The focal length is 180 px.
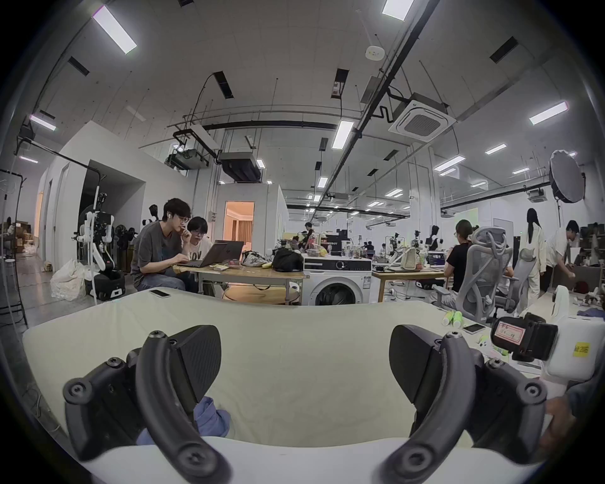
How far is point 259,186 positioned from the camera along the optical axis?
6237 mm

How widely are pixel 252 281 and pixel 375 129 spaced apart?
6679 millimetres

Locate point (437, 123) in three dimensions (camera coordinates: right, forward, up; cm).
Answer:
(244.2, 215.8, 217.0)

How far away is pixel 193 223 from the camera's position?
1.545 metres

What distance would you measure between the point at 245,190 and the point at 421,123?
18.769 ft

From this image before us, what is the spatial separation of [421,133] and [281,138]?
17.711ft

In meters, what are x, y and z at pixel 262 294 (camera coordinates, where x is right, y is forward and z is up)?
(-0.384, 1.631, -0.492)

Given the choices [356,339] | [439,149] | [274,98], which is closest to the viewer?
[356,339]

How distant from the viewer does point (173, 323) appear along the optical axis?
58.4 centimetres

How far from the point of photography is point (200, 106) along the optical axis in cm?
412.5

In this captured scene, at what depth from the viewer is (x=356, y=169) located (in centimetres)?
826.2

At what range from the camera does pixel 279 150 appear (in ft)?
23.572

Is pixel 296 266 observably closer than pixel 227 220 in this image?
Yes

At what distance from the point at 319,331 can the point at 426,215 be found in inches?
268.14

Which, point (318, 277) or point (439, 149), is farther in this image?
point (439, 149)

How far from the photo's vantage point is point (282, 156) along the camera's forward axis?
7.665 metres

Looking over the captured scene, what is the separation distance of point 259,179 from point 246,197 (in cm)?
85.4

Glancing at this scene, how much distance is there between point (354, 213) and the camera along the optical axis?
8.368 m

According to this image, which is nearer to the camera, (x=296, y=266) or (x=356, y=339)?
(x=356, y=339)

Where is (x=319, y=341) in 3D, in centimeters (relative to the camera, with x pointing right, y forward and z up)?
(6.8, 64.5, -39.3)

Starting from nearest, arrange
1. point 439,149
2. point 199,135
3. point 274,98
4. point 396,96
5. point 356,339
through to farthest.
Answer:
point 356,339 < point 396,96 < point 199,135 < point 274,98 < point 439,149

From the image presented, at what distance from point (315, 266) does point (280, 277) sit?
1.133 ft

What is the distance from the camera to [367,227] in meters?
8.214
